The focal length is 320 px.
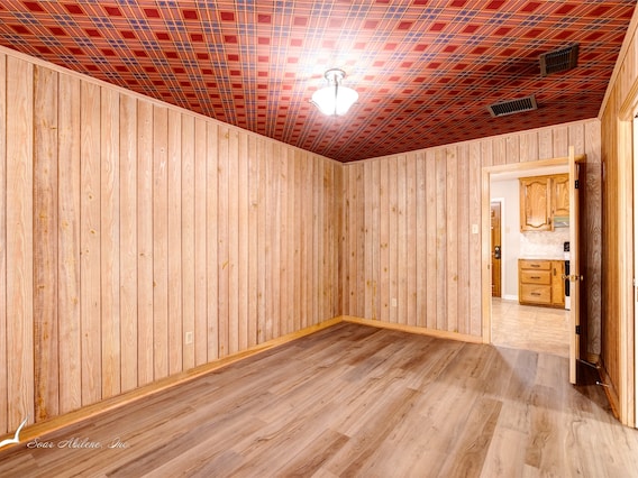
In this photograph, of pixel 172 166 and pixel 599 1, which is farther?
pixel 172 166

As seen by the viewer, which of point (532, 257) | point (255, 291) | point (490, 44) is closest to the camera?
point (490, 44)

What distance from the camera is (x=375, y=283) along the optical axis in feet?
16.3

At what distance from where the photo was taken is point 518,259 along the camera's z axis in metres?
6.64

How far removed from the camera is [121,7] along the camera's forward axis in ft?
5.45

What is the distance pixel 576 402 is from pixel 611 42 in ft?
8.47

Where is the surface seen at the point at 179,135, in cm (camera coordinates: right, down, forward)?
(-132, -98, 299)

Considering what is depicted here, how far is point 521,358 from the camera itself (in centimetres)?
360

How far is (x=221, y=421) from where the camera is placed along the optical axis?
2.30 m

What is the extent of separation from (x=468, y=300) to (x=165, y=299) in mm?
3554

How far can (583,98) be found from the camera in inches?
116

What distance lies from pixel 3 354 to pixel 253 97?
8.42 ft

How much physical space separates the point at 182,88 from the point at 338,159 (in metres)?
2.90

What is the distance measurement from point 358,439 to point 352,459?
0.21m

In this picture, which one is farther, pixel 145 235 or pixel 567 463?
pixel 145 235

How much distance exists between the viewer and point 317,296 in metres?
4.76

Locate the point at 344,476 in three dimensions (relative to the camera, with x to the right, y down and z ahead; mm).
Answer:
(135, 1302, 1785)

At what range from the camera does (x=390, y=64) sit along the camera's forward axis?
2303mm

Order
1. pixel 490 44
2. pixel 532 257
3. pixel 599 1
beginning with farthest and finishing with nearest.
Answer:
pixel 532 257
pixel 490 44
pixel 599 1

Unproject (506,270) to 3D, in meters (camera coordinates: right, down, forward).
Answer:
(4.00, 0.69, 7.15)

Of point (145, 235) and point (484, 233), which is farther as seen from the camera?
point (484, 233)

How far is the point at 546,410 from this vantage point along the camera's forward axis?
8.30 feet

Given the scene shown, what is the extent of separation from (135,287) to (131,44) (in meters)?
1.80
